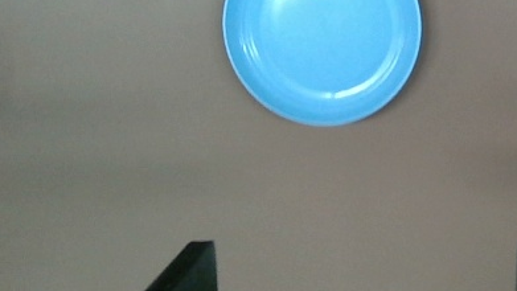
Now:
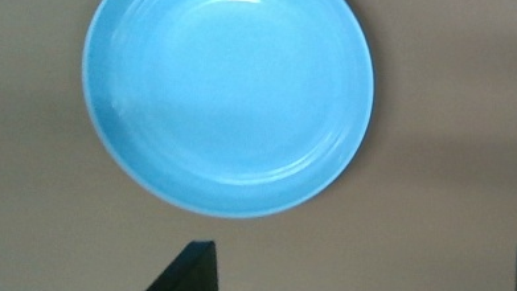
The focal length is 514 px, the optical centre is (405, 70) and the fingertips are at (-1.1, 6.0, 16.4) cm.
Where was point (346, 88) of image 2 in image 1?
[401, 23]
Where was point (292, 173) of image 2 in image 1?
[367, 89]
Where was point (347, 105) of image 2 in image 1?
[403, 36]
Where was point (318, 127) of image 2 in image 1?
[383, 56]
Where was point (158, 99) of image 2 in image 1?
[271, 47]
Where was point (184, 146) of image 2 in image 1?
[290, 79]
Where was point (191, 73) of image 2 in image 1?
[292, 26]
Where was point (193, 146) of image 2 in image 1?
[296, 78]
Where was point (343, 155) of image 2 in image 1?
[403, 72]
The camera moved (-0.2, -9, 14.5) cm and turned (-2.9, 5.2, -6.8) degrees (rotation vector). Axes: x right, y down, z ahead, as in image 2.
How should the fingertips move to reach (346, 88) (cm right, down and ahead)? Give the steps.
In image 1: (401, 23)
Lens distortion: small
Without the rotation = (401, 23) rotated by (2.9, -5.2, 6.8) degrees = (361, -7)
Shift in y = -7 - 88 = -95 px
Pixels from centre = -7 - 70 = -77 px
Depth = (focal length * move down - pixels from centre * move ahead) / shift = (514 * (-9) - (-77) * 14.5) / (-95) = (-4626 - (-1116.5)) / (-95) = -3509.5 / (-95) = 36.9 cm
Right of the camera = (x - centre x) * depth / focal length = (346 - 405) * 36.9 / 514 = -4.2 cm
Down from the camera = (y - centre y) * depth / focal length = (88 - 70) * 36.9 / 514 = 1.3 cm
Offset = (right, down, depth) - fingertips = (-4.2, 1.3, 36.9) - (-1.1, 6.0, 16.4) = (-3.1, -4.7, 20.5) cm
Between the fingers? no
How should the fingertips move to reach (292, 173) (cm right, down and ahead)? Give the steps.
In image 1: (367, 89)
Lens distortion: small
Without the rotation = (367, 89) rotated by (2.9, -5.2, 6.8) degrees = (319, 56)
Shift in y = 56 - 173 = -117 px
Pixels from centre = 56 - 70 = -14 px
Depth = (focal length * move down - pixels from centre * move ahead) / shift = (514 * (-9) - (-14) * 14.5) / (-117) = (-4626 - (-203)) / (-117) = -4423 / (-117) = 37.8 cm
Right of the camera = (x - centre x) * depth / focal length = (292 - 405) * 37.8 / 514 = -8.3 cm
Down from the camera = (y - centre y) * depth / focal length = (173 - 70) * 37.8 / 514 = 7.6 cm
Offset = (right, down, depth) - fingertips = (-8.3, 7.6, 37.8) - (-1.1, 6.0, 16.4) = (-7.2, 1.6, 21.4) cm
Between the fingers? no
